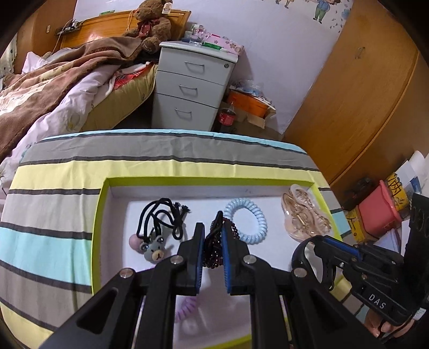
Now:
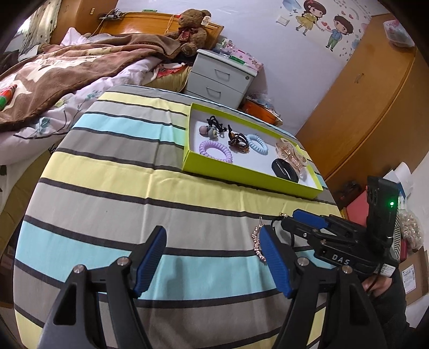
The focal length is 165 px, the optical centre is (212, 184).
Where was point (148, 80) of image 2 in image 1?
[102, 97]
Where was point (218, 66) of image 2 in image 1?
[188, 58]
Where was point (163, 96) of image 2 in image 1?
[82, 150]
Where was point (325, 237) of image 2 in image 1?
moved
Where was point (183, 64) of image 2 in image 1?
[147, 63]
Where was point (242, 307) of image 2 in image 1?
out of view
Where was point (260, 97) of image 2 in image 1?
[246, 85]
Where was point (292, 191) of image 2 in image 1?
hidden
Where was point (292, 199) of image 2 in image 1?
hidden
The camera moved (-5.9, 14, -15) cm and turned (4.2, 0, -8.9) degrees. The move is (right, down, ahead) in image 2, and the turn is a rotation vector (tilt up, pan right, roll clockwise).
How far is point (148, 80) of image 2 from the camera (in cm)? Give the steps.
Same point in image 1: (102, 97)
Lens distortion: too large to triangulate
Depth by eye ≈ 64.5 cm
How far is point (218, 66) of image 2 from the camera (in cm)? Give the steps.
Same point in image 1: (188, 58)
Lens distortion: too large to triangulate
Depth by eye ≈ 82.8 cm
